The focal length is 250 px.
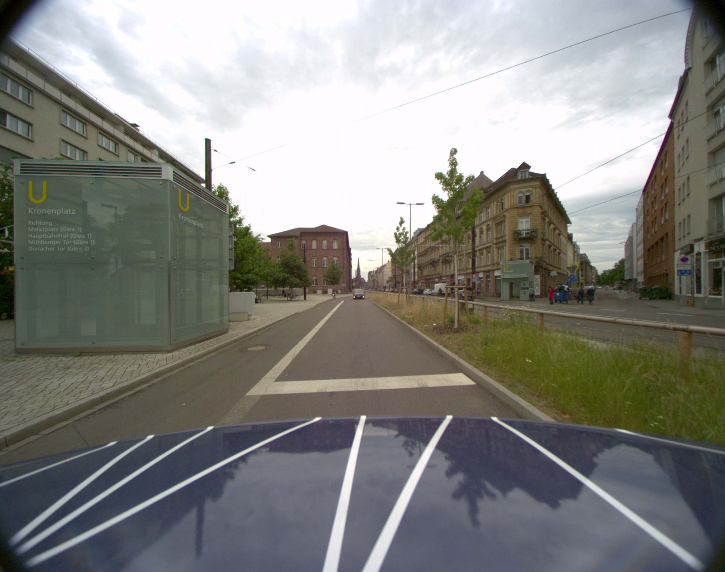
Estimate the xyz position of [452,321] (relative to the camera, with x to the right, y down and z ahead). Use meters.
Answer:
(3.26, 1.20, 9.34)

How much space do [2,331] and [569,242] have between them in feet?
260

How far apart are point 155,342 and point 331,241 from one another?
64017mm

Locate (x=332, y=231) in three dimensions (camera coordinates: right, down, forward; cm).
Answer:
(-828, -1506, 6722)

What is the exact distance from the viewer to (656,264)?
3322 centimetres

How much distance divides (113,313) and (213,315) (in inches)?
90.4

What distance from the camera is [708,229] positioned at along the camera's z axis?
16.2 m

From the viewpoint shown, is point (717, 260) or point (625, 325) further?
point (717, 260)

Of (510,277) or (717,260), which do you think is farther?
(510,277)

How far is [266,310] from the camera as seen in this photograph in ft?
63.4

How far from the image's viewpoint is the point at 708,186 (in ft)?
52.6

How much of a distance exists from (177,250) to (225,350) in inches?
114

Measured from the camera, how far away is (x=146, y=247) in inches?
227

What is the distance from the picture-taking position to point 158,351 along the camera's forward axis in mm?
5798

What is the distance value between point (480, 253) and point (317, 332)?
39.6 m

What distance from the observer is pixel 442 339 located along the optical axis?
771 cm

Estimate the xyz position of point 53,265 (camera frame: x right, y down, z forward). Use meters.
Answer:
(-6.94, -0.53, 5.70)

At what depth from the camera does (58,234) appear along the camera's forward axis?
5634mm

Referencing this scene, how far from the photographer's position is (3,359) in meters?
6.21

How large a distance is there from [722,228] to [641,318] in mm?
9229

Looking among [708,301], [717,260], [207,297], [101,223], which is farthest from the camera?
[708,301]

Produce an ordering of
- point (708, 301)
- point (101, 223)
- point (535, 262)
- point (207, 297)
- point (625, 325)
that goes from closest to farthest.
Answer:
1. point (101, 223)
2. point (207, 297)
3. point (625, 325)
4. point (708, 301)
5. point (535, 262)

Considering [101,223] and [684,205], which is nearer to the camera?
[101,223]
